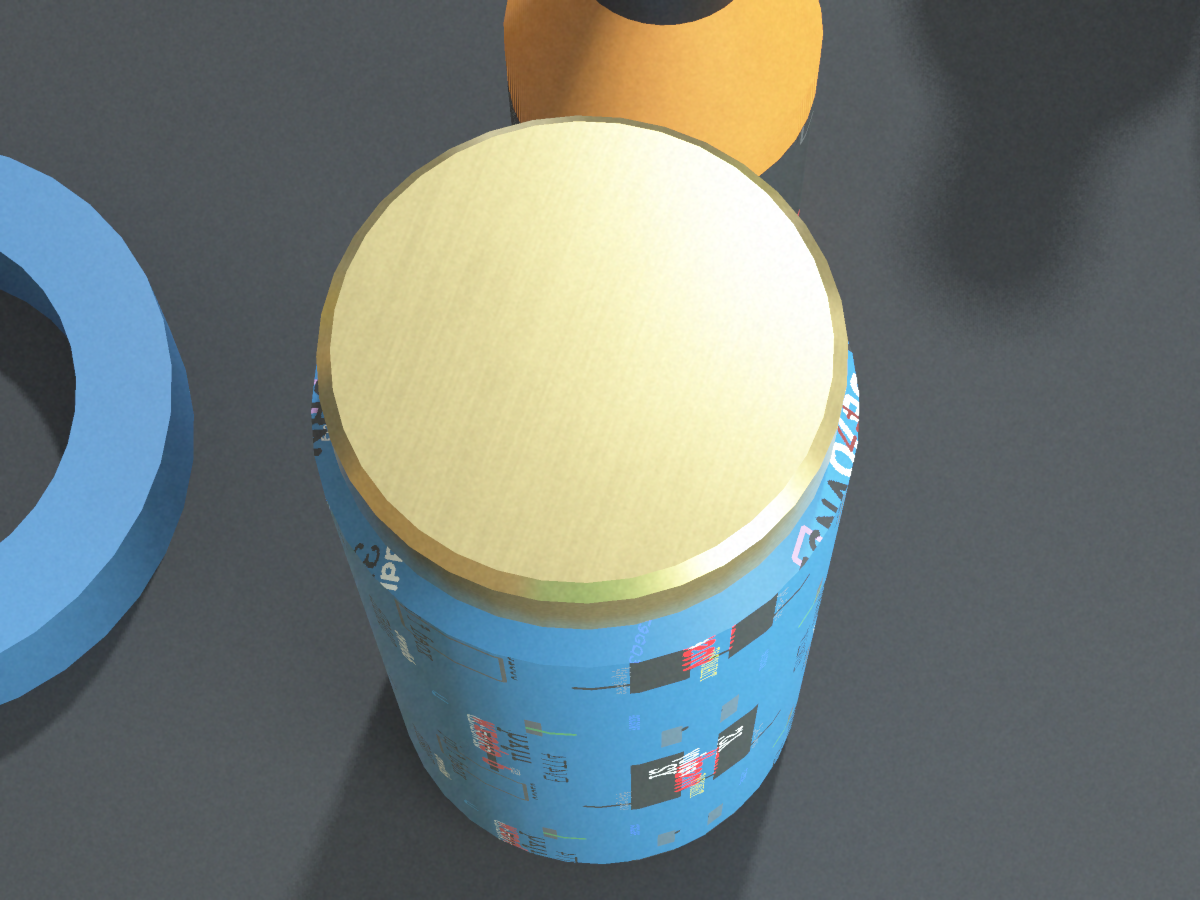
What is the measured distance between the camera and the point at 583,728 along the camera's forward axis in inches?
13.33

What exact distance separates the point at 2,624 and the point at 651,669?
15.9cm

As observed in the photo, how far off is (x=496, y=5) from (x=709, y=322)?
0.212m

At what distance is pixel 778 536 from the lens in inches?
11.96

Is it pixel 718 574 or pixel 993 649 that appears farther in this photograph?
pixel 993 649

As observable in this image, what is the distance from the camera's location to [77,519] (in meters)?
0.433

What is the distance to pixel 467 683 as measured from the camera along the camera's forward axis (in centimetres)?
33.1

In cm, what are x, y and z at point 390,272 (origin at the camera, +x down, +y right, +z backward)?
(-2.3, -2.7, -30.9)

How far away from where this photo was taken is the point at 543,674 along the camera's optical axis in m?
0.314

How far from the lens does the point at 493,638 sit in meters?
0.310

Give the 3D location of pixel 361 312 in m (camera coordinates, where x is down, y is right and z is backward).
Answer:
(-0.018, -0.031, -0.306)

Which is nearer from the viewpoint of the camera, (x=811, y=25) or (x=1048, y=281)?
(x=811, y=25)

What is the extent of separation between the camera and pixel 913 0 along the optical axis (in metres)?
0.498

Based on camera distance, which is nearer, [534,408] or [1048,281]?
[534,408]

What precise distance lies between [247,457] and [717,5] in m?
0.147

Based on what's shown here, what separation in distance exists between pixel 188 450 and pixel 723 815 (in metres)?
0.125

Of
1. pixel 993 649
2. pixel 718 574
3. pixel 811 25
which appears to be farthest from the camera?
pixel 993 649

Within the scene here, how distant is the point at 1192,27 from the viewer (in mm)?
495

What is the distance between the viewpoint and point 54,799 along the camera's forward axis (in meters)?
0.439

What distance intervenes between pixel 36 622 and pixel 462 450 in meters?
0.155

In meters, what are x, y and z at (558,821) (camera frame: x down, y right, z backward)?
(0.062, -0.007, -0.397)

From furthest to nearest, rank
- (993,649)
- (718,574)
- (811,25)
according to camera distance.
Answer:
1. (993,649)
2. (811,25)
3. (718,574)

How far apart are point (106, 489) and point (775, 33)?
0.149 metres
